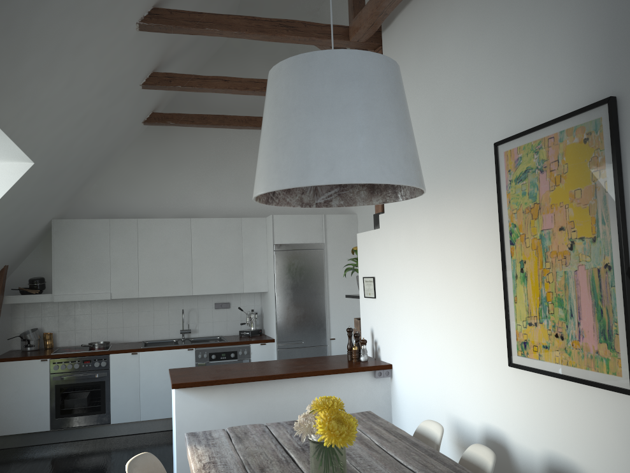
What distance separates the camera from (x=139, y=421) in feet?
20.1

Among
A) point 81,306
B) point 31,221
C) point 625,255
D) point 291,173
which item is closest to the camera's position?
point 291,173

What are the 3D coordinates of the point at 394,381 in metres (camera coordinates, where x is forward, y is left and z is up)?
(4.40, -0.62, -1.13)

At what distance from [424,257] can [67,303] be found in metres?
4.63

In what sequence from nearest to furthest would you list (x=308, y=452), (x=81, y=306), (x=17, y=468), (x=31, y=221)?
(x=308, y=452), (x=17, y=468), (x=31, y=221), (x=81, y=306)

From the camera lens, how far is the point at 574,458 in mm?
2527

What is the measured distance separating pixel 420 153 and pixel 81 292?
4243mm

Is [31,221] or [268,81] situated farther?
[31,221]

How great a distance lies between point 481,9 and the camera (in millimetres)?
3171

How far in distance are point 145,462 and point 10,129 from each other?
220 centimetres

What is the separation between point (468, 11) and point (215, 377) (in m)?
2.99

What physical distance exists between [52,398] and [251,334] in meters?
2.26

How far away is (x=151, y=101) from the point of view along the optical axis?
626 centimetres

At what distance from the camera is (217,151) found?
7277mm

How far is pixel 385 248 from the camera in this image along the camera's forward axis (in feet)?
14.8

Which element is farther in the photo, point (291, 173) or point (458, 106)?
point (458, 106)

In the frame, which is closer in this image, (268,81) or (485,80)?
(268,81)

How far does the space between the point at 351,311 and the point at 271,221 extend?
1452 mm

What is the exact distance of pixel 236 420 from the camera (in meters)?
4.12

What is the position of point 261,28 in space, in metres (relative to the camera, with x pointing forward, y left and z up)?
(4.32, 0.41, 1.59)

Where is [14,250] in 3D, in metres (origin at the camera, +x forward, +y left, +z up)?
(5.86, 3.10, -0.15)

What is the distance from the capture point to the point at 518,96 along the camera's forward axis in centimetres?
287

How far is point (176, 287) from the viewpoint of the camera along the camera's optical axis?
6.56 metres
